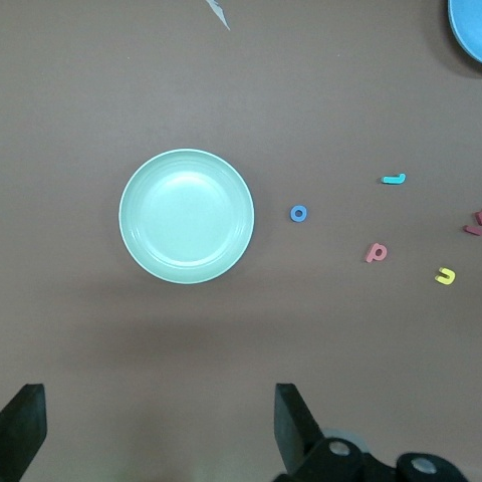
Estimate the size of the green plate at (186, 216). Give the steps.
Physical size ≈ 19.7 cm
Opposite edges: (118, 216), (254, 216)
Size in pixels = 254 - 118 = 136 px
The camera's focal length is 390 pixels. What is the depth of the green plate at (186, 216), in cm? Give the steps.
Depth = focal length × physical size / size in pixels = 390 × 19.7 / 136 = 56.5 cm
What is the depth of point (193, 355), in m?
0.624
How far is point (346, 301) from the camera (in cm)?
61.2
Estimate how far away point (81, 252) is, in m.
0.599
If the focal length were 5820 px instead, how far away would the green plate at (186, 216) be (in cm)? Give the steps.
Depth = focal length × physical size / size in pixels = 5820 × 19.7 / 136 = 843.0 cm
